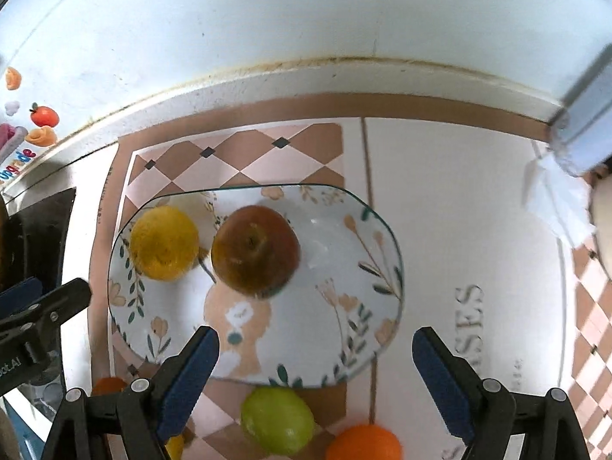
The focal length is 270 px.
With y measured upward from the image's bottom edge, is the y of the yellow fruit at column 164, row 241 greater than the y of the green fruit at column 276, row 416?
yes
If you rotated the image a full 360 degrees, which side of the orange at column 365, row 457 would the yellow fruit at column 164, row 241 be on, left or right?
left
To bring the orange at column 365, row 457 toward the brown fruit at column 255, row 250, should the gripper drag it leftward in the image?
yes
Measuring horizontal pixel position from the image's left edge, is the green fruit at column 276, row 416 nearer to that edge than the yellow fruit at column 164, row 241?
no
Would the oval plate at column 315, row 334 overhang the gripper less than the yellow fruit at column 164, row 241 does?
no
